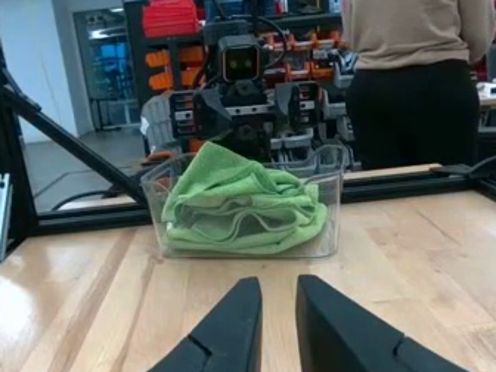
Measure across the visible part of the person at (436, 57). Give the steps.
Real size ≈ 38.0 cm
Opposite edges: (357, 57), (483, 57)
Apparent size = 483 − 357 = 126 px
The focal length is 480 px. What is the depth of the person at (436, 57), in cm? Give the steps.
Distance from the camera = focal length × real size / apparent size = 480 × 38.0 / 126 = 144.8 cm
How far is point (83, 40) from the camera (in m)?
5.531
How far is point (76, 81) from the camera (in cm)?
562.7
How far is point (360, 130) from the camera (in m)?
1.668
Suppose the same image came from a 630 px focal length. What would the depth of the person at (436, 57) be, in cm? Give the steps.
Distance from the camera = focal length × real size / apparent size = 630 × 38.0 / 126 = 190.0 cm
